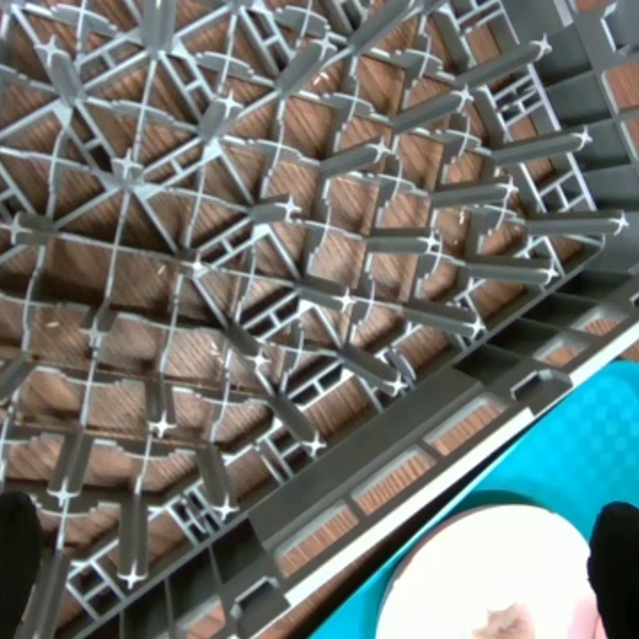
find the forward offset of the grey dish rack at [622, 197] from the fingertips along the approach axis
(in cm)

About 30.5 cm.

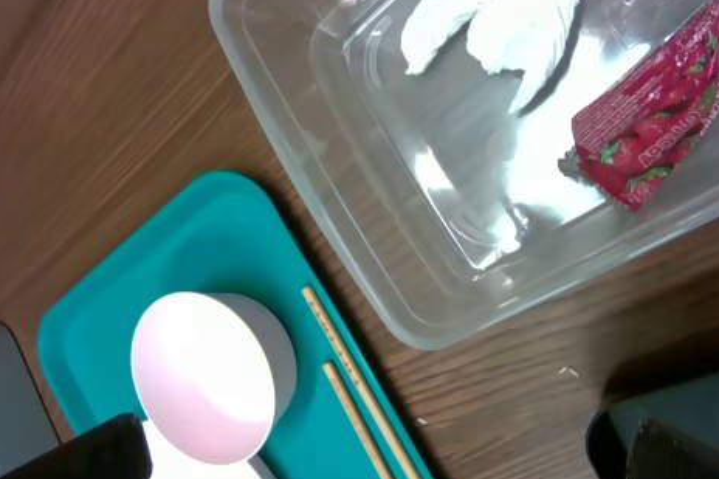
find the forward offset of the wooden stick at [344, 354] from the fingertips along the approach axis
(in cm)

About 20.3 cm.

